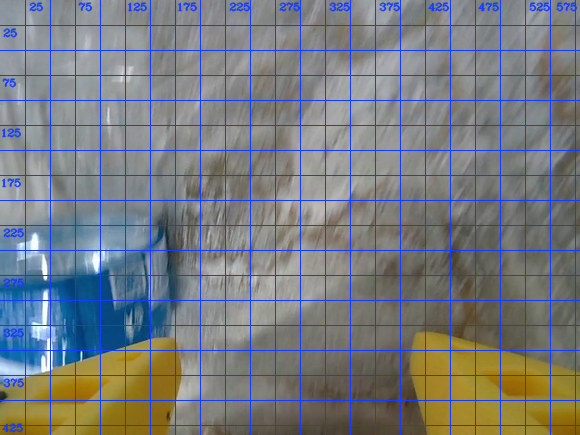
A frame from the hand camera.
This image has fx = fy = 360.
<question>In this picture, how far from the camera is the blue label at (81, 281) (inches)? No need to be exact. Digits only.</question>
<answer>4</answer>
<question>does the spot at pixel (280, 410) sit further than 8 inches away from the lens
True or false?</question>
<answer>false</answer>
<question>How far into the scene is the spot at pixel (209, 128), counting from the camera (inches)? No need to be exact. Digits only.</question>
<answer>5</answer>
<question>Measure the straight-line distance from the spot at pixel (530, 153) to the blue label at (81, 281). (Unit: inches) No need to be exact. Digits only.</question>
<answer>5</answer>
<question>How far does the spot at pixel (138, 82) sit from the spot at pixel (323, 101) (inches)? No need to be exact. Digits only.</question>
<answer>3</answer>
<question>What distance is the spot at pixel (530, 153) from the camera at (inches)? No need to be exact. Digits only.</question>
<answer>3</answer>
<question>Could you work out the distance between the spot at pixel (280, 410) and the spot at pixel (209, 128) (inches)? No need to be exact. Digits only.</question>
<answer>4</answer>
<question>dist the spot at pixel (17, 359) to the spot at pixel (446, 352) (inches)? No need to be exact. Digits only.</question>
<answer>5</answer>
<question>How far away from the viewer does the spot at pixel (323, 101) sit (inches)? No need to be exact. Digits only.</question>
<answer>4</answer>
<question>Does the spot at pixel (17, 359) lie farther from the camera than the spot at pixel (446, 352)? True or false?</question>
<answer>true</answer>
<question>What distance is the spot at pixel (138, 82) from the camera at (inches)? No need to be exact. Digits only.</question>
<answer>5</answer>
